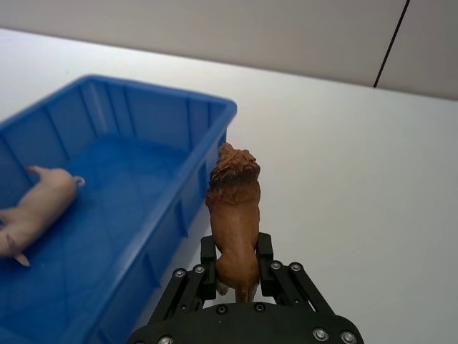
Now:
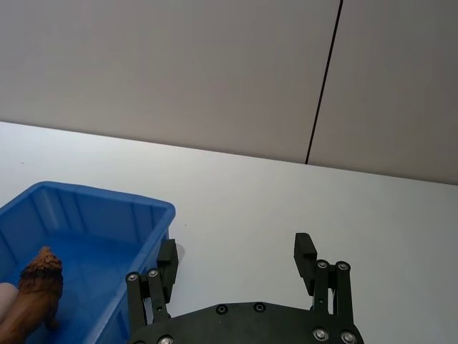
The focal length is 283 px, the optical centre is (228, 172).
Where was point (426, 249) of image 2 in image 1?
out of view
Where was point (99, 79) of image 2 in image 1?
out of view
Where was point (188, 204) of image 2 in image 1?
[243, 119]
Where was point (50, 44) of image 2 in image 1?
out of view
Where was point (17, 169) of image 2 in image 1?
[64, 79]
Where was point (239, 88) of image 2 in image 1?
out of view
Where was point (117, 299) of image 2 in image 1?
[177, 186]
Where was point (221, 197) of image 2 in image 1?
[280, 115]
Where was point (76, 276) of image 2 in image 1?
[127, 176]
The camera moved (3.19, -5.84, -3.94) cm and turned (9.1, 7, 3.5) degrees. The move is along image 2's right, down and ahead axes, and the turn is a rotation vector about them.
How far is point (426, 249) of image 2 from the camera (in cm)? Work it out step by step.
In image 1: out of view, so can't triangulate
Depth ~ 37.6 cm
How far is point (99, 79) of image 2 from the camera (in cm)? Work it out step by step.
In image 1: out of view, so can't triangulate
Depth ~ 54.1 cm
